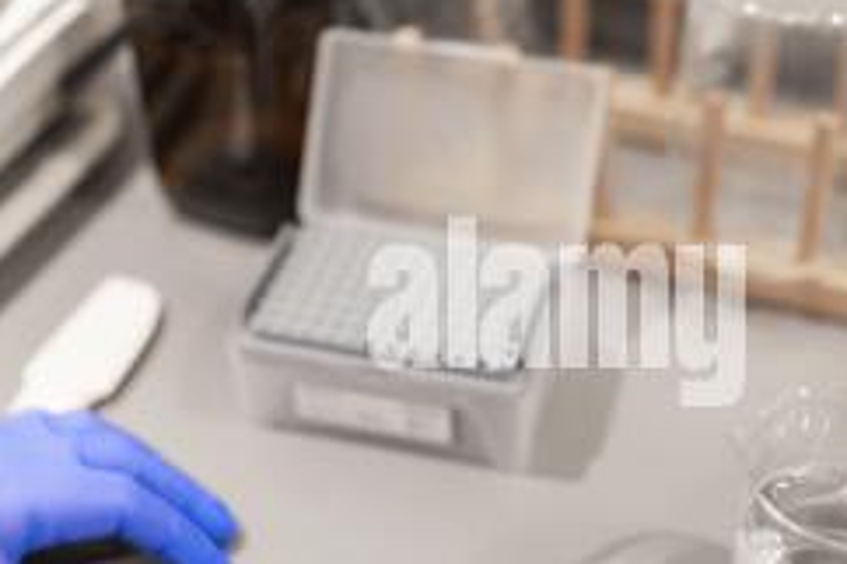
Give the depth of the clear plastic box lid seen at <453, 138> relative to the camera. In cm, please. Format: JSON
Answer:
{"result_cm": 79.1}
Let's figure out how wide the pipette tip box seen at <425, 246> is. In cm, please. Format: JSON
Answer:
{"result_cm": 10.1}
How far apart are the pipette tip box seen at <425, 246> and the clear plastic box lid seen at <453, 138> in real space, point to point? In cm, please. Format: JSON
Answer:
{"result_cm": 4.6}
From this vantage point, how far off is the pipette tip box seen at <425, 246>? In cm, please. Format: JSON
Answer:
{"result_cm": 77.7}
The length of the clear plastic box lid seen at <453, 138> is what? In cm, please. Format: JSON
Answer:
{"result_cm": 11.2}
